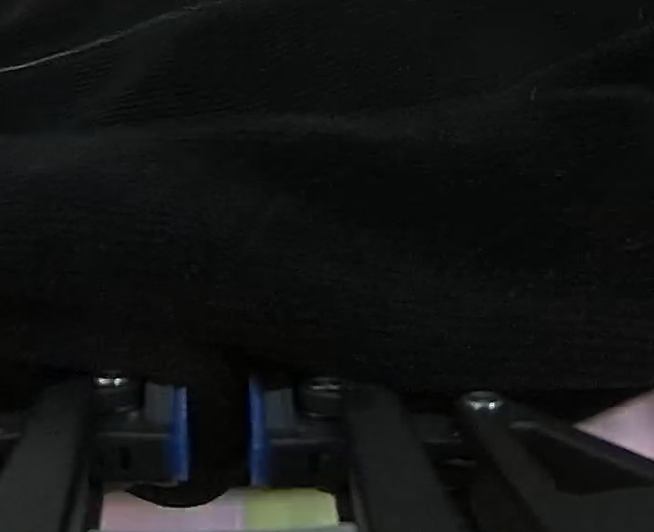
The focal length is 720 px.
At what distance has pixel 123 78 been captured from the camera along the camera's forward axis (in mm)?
208

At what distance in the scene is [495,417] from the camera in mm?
90

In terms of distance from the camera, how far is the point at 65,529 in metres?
0.062

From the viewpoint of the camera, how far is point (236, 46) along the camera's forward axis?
0.211 meters

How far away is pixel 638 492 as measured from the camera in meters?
0.069

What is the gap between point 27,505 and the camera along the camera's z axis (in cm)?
6.4
